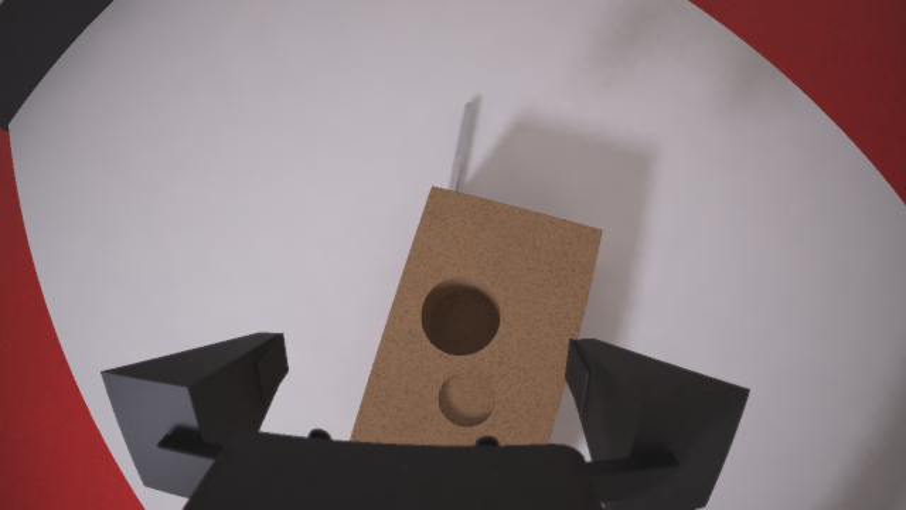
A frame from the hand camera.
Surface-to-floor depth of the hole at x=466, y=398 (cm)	0.4 cm
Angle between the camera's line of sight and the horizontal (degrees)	74°
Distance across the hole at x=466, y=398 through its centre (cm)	3.0 cm
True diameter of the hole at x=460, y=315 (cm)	4.3 cm
